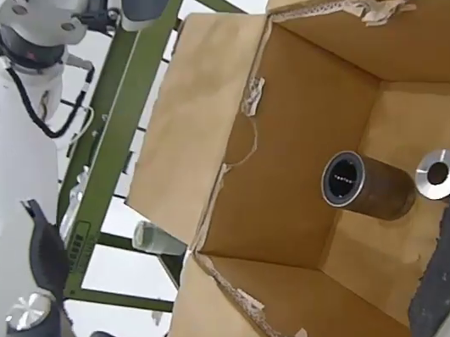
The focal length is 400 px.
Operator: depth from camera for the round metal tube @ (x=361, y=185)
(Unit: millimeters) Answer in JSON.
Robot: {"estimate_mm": 331}
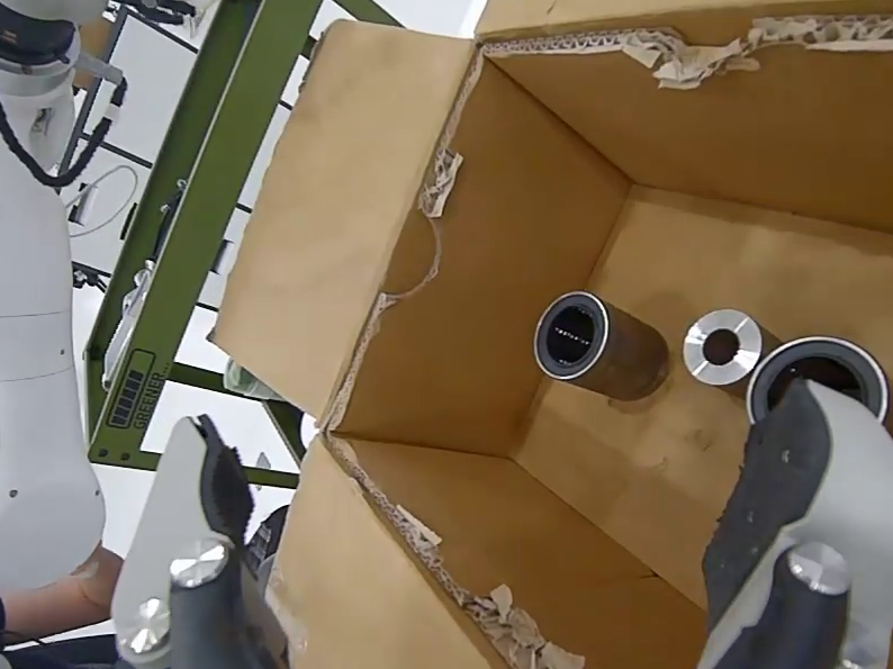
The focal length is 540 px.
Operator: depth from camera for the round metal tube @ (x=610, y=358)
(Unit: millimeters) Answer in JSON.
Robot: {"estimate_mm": 284}
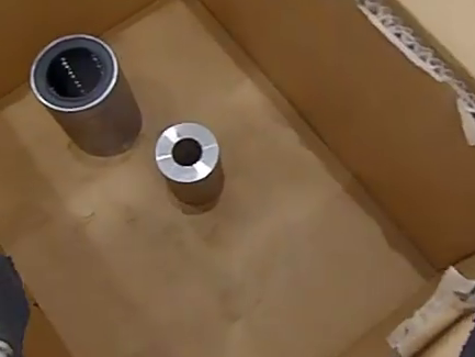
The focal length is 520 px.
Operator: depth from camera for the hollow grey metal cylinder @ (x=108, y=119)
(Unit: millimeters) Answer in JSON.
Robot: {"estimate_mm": 316}
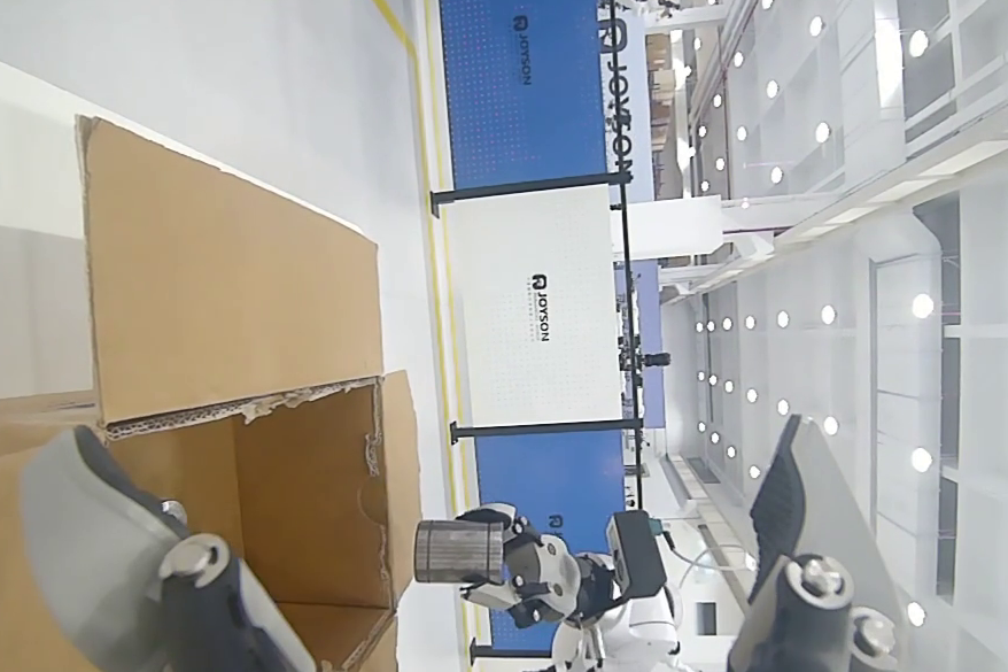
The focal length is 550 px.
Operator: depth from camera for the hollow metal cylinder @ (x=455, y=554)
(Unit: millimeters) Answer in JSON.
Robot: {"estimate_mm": 440}
